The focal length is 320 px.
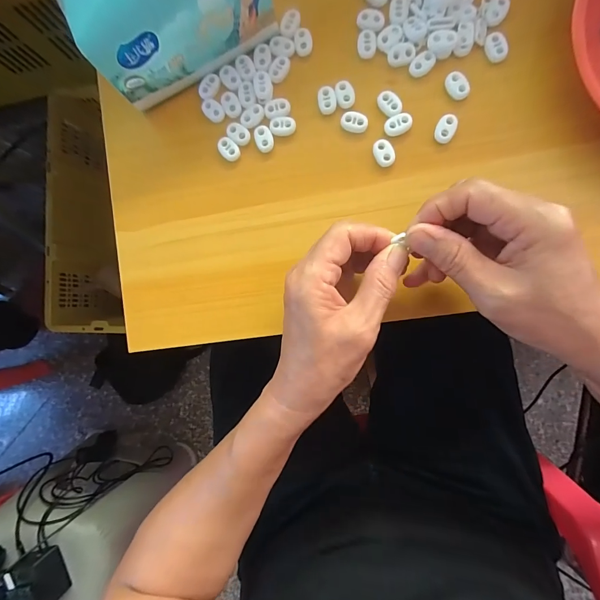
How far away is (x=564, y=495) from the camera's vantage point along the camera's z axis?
34.4cm

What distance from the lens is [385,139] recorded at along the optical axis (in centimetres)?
26.7

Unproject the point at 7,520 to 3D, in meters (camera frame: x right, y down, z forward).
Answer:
(-0.533, 0.402, 0.590)

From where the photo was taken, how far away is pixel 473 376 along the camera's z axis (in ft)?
1.211

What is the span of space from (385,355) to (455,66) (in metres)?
0.302

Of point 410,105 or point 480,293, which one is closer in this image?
point 480,293

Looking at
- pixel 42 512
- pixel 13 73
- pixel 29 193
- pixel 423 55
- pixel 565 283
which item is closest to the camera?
pixel 565 283

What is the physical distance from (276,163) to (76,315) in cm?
62.2

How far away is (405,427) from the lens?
1.273ft

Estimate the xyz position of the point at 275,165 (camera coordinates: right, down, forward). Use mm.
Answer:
(-22, -117, 283)

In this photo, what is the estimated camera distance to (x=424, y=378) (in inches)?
15.46

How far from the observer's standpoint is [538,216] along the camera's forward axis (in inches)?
6.54

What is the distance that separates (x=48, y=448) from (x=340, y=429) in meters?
0.893

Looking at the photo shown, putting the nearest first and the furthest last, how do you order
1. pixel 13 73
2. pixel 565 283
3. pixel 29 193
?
pixel 565 283, pixel 13 73, pixel 29 193

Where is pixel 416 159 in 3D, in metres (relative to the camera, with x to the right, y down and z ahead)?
(0.096, -0.116, 0.268)

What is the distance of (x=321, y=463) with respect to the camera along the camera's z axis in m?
0.386

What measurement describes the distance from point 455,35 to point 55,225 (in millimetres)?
707

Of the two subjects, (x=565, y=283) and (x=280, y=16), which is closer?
(x=565, y=283)

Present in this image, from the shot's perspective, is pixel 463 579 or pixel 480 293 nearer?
pixel 480 293

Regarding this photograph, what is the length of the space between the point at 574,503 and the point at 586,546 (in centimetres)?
3.7

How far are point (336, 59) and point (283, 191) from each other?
4.67 inches

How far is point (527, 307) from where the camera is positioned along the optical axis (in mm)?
176

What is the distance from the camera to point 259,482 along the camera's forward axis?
23.6 centimetres
